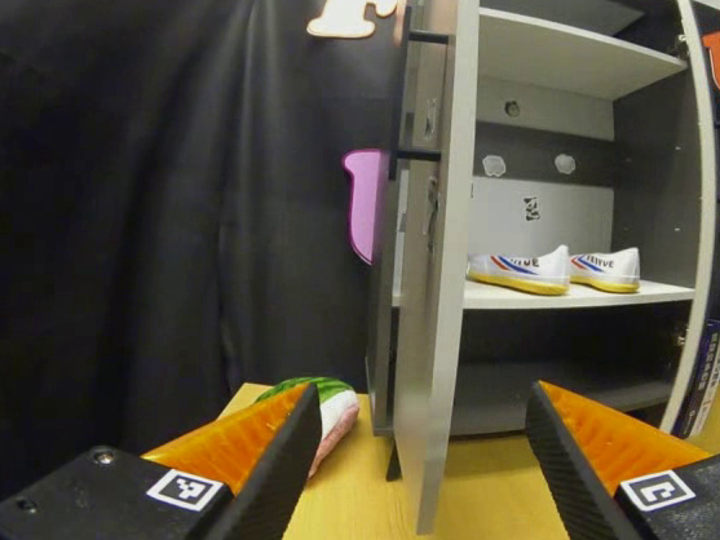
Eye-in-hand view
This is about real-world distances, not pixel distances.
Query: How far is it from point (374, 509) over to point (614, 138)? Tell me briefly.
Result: Straight line: 87.9 centimetres.
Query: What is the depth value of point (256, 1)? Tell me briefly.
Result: Point (256, 1) sits about 84.8 centimetres away.
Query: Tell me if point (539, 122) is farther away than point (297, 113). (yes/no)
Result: No.
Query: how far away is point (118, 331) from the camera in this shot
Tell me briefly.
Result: Around 63.1 centimetres.
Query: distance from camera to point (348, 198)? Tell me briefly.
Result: Roughly 88.2 centimetres from the viewpoint.
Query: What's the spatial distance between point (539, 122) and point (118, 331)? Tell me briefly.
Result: They're about 90.6 centimetres apart.
